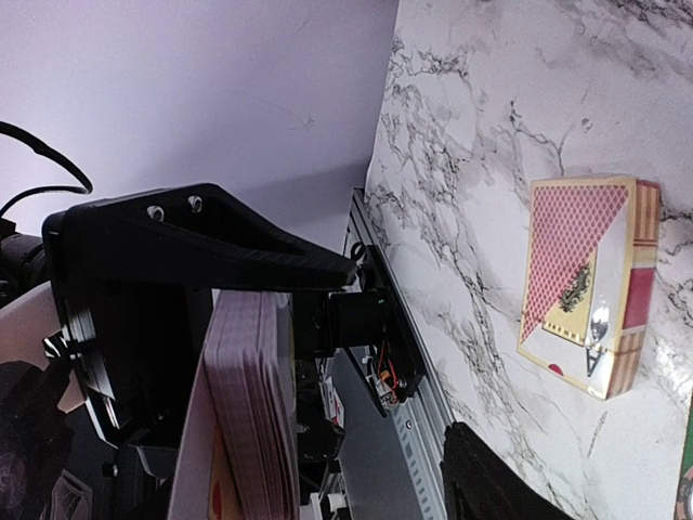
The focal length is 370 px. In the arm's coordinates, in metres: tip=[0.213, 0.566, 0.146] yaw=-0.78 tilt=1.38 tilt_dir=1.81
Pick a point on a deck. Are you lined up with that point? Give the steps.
Deck: at (244, 424)
Going straight down, the gripper lands at: (341, 446)
Error right in the picture ≈ 0.022 m, ignoring height (the point only appears left of the landing spot because of the viewpoint)
Error up in the picture ≈ 0.016 m
Picture right, in the arm's axes = (cos(yaw), sin(yaw)) = (cos(-0.78), sin(-0.78)) = (0.711, -0.703)
Picture up, in the arm's axes = (-sin(yaw), cos(yaw)) = (0.703, 0.711)
Move = error right × picture right + error up × picture up = 0.022 × (0.711, -0.703) + 0.016 × (0.703, 0.711) = (0.027, -0.004) m
Target = tip + move = (0.213, 0.566) + (0.027, -0.004) = (0.240, 0.562) m
Length of the move = √(0.027² + (-0.004)²) = 0.027 m
Lined up (within 0.02 m)? 0.027 ≥ 0.02, so no
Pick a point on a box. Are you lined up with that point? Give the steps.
Box: at (590, 282)
Going straight down, the gripper lands at: (341, 446)
Error right in the picture ≈ -0.010 m, ignoring height (the point only appears right of the landing spot because of the viewpoint)
Error up in the picture ≈ 0.044 m
Picture right, in the arm's axes = (cos(yaw), sin(yaw)) = (cos(-0.78), sin(-0.78)) = (0.711, -0.703)
Picture up, in the arm's axes = (-sin(yaw), cos(yaw)) = (0.703, 0.711)
Move = error right × picture right + error up × picture up = -0.010 × (0.711, -0.703) + 0.044 × (0.703, 0.711) = (0.024, 0.038) m
Target = tip + move = (0.213, 0.566) + (0.024, 0.038) = (0.237, 0.604) m
Length of the move = √(0.024² + 0.038²) = 0.045 m
Lined up (within 0.02 m)? 0.045 ≥ 0.02, so no
